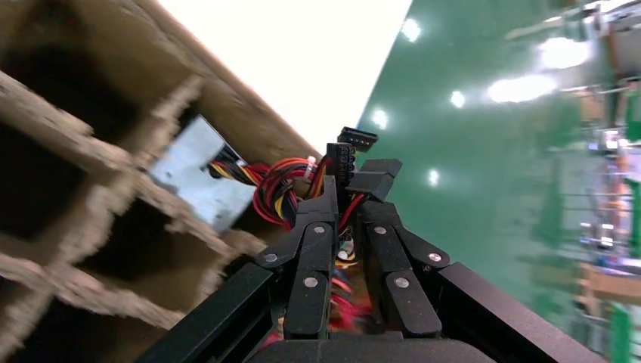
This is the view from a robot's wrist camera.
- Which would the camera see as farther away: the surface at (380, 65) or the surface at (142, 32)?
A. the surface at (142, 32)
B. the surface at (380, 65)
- B
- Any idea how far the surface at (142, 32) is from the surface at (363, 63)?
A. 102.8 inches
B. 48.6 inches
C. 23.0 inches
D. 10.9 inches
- C
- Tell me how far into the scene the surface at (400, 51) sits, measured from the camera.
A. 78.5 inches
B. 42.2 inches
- A
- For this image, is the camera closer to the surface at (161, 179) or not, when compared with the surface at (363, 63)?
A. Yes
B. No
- A
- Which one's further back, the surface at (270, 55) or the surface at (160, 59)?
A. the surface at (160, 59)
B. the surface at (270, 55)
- B
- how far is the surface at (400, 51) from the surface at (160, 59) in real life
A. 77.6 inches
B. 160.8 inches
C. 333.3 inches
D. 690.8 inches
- A
